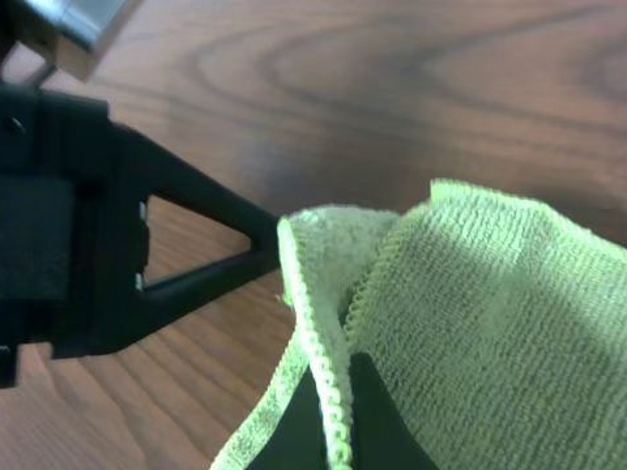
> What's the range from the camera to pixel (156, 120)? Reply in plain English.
As far as I can tell, pixel (156, 120) is 33.9 cm from the camera.
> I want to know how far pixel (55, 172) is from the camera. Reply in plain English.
Relative to the camera, pixel (55, 172) sits at a depth of 10.7 cm.
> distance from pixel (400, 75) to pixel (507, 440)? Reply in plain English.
The direct distance between pixel (400, 75) and pixel (507, 440) works out to 19.3 cm.
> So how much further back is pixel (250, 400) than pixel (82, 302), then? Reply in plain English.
The depth of pixel (250, 400) exceeds that of pixel (82, 302) by 7.7 cm.
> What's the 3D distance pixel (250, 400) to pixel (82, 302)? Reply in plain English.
The vector from pixel (250, 400) to pixel (82, 302) has a length of 10.2 cm.
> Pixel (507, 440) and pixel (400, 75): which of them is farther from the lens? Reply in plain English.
Comparing how far pixel (507, 440) and pixel (400, 75) are from the camera, the farther is pixel (400, 75).
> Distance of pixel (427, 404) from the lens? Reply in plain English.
Relative to the camera, pixel (427, 404) sits at a depth of 13.9 cm.
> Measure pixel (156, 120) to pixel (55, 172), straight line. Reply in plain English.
Pixel (156, 120) and pixel (55, 172) are 25.2 cm apart.
